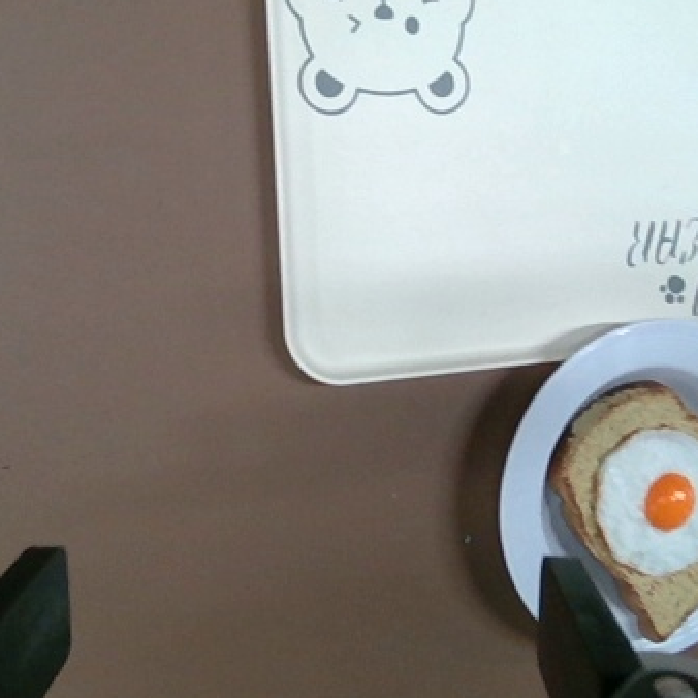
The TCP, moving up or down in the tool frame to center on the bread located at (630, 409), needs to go 3.8 centimetres down.
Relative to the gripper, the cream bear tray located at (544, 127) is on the right.
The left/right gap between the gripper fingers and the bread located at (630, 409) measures 18.1 centimetres right.
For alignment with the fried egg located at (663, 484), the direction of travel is right.
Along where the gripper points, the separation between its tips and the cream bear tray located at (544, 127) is 34.8 centimetres.
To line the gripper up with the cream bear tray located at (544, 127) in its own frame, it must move 13.8 centimetres up.
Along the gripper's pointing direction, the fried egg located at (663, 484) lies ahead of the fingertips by 32.0 centimetres.
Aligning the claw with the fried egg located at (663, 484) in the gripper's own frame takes 19.9 centimetres right and 8.2 centimetres down.
